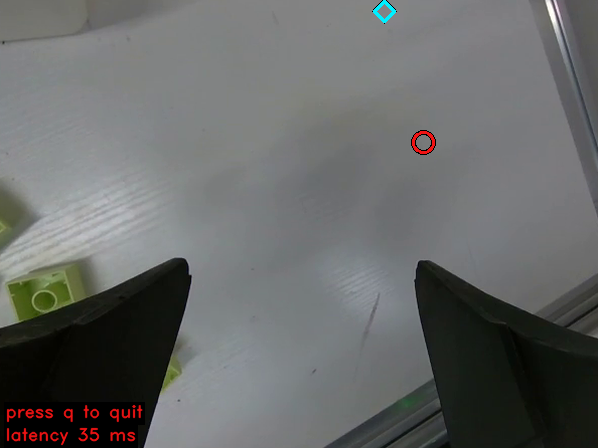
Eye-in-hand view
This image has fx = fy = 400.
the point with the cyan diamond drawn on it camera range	27.4 cm
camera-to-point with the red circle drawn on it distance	29.0 cm
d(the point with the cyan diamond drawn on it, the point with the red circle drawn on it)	9.7 cm
